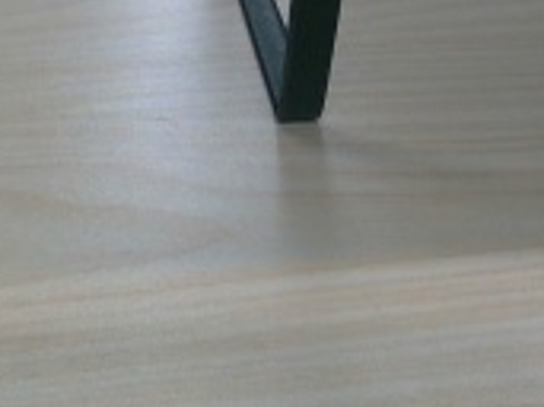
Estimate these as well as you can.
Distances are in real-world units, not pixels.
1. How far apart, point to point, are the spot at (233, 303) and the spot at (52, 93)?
Roughly 3.9 inches.
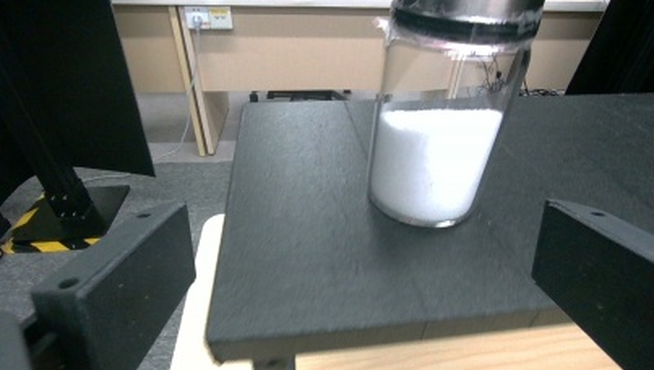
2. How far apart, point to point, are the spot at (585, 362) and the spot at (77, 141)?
Roughly 59.6 inches.
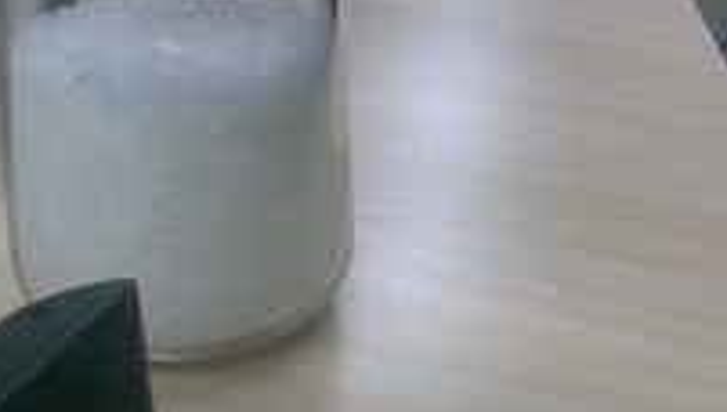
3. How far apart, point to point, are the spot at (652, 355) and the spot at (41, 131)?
Roughly 6.2 inches.
